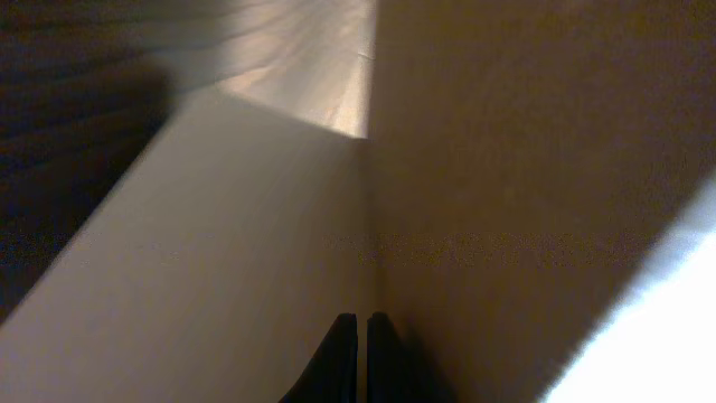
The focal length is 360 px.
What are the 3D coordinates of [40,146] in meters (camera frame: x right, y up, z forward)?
(-0.116, 0.020, 0.130)

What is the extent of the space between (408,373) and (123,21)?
16.6 centimetres

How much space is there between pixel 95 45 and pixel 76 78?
0.015m

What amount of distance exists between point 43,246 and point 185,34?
118 mm

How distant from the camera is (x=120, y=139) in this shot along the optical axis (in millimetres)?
169

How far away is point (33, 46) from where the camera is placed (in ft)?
0.371

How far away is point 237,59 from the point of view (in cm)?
25.4

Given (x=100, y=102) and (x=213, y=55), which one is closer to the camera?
(x=100, y=102)

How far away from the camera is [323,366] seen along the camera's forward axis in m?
0.065

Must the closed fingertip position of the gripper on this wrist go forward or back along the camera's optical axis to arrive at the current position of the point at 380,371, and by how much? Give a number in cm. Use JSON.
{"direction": "back", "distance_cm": 3.1}

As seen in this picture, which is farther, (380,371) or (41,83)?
(41,83)

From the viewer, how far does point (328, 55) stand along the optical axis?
0.517 metres

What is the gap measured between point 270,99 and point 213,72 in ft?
0.425

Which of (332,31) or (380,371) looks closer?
(380,371)

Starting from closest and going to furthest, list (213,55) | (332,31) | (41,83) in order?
(41,83)
(213,55)
(332,31)

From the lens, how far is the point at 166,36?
17.2 centimetres

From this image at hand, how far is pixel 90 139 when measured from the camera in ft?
0.495

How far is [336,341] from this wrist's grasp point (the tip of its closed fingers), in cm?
2.1

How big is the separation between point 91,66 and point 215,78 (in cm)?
10.1

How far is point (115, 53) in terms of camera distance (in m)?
0.146

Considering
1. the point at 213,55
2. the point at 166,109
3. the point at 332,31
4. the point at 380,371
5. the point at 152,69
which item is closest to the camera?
the point at 380,371

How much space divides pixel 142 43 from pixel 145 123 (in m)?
0.041

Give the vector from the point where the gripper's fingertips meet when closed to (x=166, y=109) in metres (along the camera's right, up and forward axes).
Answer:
(-0.104, 0.084, 0.099)

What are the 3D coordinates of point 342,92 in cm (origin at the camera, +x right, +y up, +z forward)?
(-3.6, 22.2, 73.5)

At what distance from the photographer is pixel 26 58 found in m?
0.113

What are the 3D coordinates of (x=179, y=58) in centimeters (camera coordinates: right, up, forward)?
(-9.5, 7.5, 18.9)
